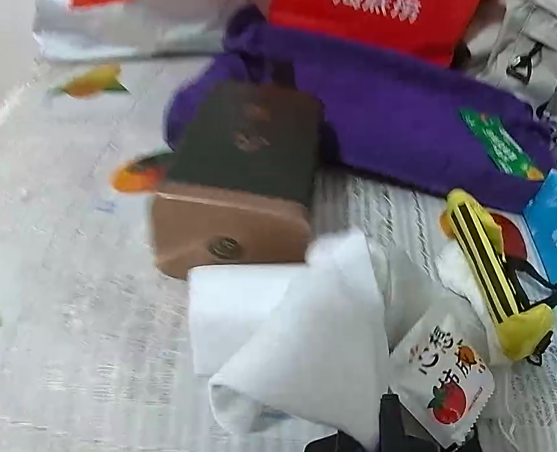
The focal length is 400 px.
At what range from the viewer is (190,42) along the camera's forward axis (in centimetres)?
39.6

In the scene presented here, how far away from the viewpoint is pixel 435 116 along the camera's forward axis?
0.399 metres

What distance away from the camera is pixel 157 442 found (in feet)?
0.527

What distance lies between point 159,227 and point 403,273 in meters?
0.119

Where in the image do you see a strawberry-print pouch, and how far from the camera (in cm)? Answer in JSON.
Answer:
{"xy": [445, 373], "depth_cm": 15.6}

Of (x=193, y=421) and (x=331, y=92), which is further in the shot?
(x=331, y=92)

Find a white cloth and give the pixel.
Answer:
(308, 322)

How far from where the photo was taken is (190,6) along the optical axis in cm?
36.3

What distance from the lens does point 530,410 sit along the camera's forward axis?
0.185 meters

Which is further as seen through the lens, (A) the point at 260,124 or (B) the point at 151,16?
(B) the point at 151,16

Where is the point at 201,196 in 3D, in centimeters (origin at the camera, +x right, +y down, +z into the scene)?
(-3.6, -1.4, 18.3)

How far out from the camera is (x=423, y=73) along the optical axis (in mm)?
432

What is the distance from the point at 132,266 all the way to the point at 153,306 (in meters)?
0.032

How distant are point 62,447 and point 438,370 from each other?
0.604ft

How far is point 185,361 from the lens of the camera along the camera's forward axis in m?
0.191

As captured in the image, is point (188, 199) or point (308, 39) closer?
point (188, 199)

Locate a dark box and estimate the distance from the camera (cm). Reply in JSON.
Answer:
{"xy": [243, 146], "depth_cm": 21.1}

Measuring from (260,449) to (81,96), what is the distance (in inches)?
13.71

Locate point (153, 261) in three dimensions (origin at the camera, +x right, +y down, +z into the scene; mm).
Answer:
(-75, 19, 231)

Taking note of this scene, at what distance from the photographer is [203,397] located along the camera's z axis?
0.587ft
